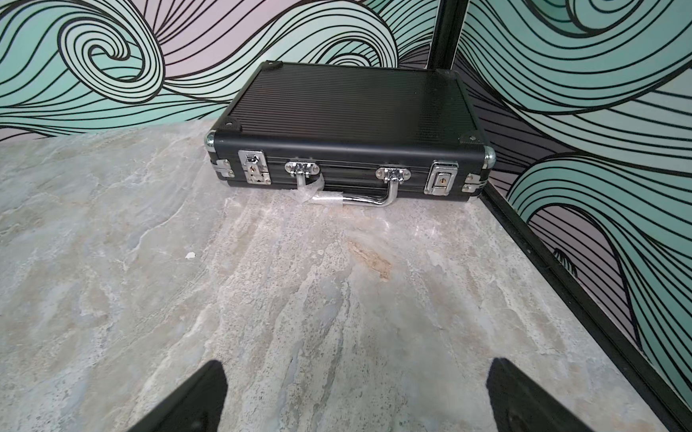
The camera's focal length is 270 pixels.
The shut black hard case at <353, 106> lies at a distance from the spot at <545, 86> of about 0.222 m.
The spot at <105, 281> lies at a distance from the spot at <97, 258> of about 0.029 m.
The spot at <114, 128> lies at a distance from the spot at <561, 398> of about 0.614 m.
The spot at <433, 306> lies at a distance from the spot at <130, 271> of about 0.269 m.
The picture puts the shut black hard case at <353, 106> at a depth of 0.327 m.
